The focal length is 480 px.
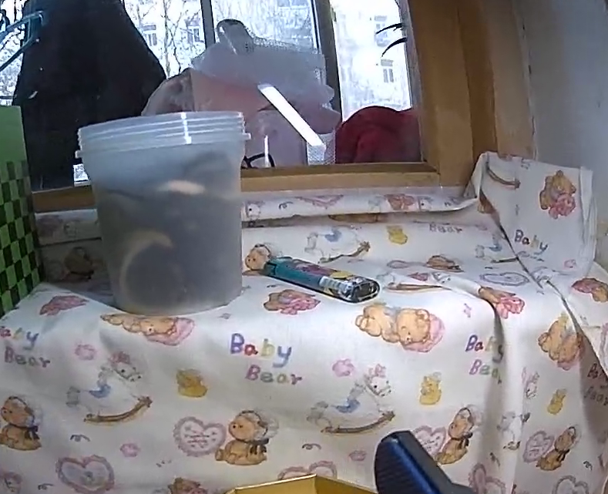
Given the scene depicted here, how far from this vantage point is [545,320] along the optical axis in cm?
25.0

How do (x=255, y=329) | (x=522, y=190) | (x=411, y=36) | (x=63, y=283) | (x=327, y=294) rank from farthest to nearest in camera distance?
(x=411, y=36) > (x=522, y=190) > (x=63, y=283) > (x=327, y=294) > (x=255, y=329)

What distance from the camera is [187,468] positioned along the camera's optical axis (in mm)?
241

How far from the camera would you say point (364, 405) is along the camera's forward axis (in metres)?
0.240

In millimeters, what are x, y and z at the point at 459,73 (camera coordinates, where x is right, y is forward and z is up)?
(147, 392, 154)

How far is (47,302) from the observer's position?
0.836 ft

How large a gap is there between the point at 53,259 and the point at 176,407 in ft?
0.527

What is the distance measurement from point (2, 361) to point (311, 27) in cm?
156.6

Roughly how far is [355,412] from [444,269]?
0.126 m

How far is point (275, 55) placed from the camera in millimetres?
432

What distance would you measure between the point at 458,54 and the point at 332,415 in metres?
0.326

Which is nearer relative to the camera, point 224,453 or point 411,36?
point 224,453

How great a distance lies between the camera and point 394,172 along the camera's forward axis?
399mm

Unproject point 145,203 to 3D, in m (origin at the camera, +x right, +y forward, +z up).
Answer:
(-0.079, 0.227, 0.023)

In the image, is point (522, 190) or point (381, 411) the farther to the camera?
point (522, 190)

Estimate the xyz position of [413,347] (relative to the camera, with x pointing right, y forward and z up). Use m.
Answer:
(0.059, 0.241, -0.050)

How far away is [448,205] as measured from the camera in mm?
361

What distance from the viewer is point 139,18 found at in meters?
1.451

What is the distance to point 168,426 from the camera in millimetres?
235

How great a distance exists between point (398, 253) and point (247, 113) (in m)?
0.178

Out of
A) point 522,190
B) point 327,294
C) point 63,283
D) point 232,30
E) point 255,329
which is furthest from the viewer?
point 232,30

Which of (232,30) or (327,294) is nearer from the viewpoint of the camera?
(327,294)

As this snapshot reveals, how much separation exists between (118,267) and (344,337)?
4.93 inches
